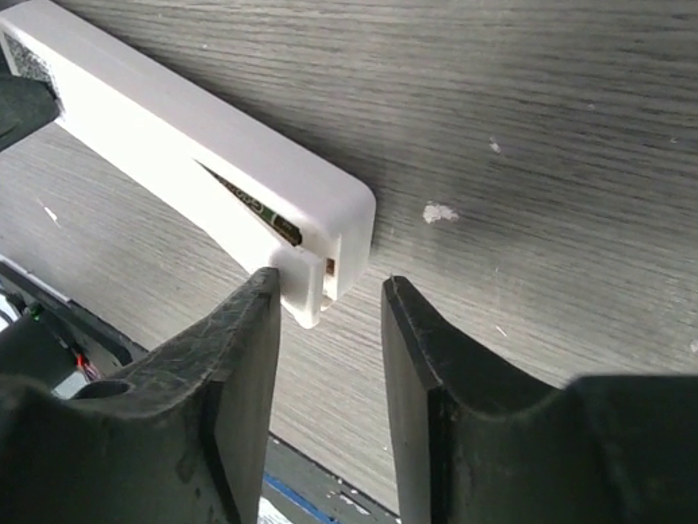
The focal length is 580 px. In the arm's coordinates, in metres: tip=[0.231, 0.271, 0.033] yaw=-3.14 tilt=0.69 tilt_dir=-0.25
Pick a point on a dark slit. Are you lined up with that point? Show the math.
Dark slit: pixel (254, 206)
Spot straight below the gripper: (332, 280)
Gap right in the image ≈ -0.026 m
Gap up in the image ≈ 0.011 m
Image right, in the arm's axes = (cos(yaw), sin(yaw)) = (cos(-3.14), sin(-3.14)) = (-1.000, -0.002)
Image up, in the arm's axes = (-sin(yaw), cos(yaw)) = (0.002, -1.000)
Move = gap right × image right + gap up × image up = -0.026 × (-1.000, -0.002) + 0.011 × (0.002, -1.000) = (0.026, -0.011) m
New position = tip + move = (0.231, 0.271) + (0.026, -0.011) = (0.257, 0.260) m
Length of the move = √(0.026² + (-0.011)²) = 0.028 m
Lined up (within 0.02 m)? 0.028 ≥ 0.02, so no
